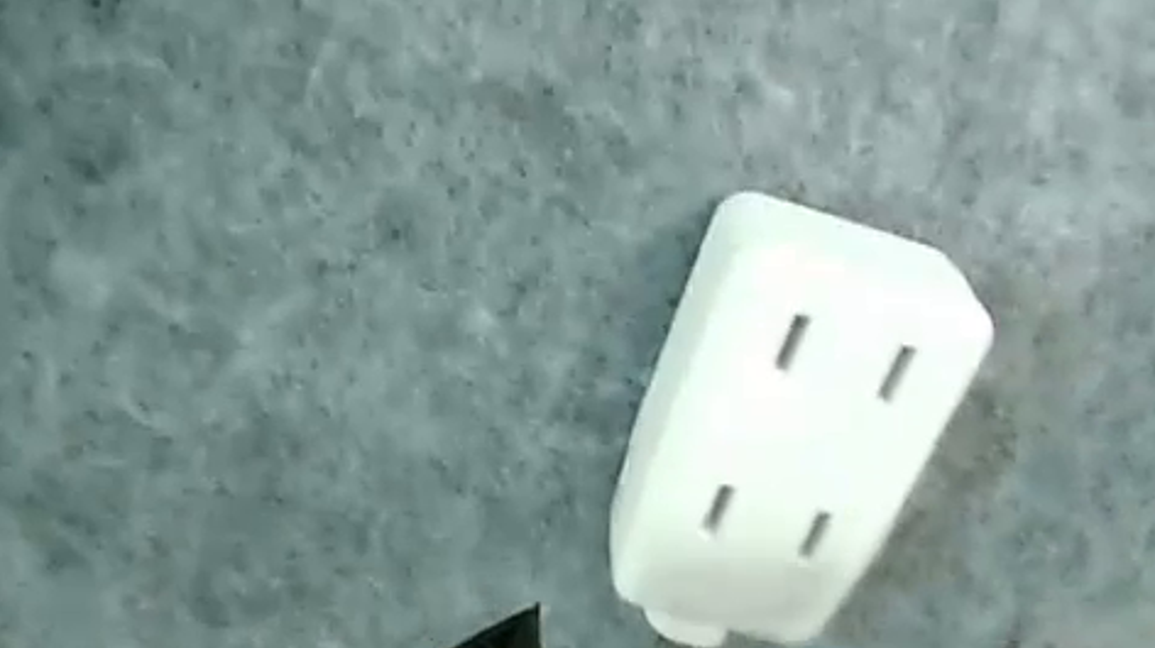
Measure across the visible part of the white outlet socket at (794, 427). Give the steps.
Real span: about 5.8 cm
Edge pixels: (710, 647), (872, 227)
Span in the image = sqrt((872 - 710)^2 + (647 - 227)^2) = 450 px
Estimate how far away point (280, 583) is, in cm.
15.3
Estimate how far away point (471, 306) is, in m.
0.134
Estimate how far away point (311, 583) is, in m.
0.153
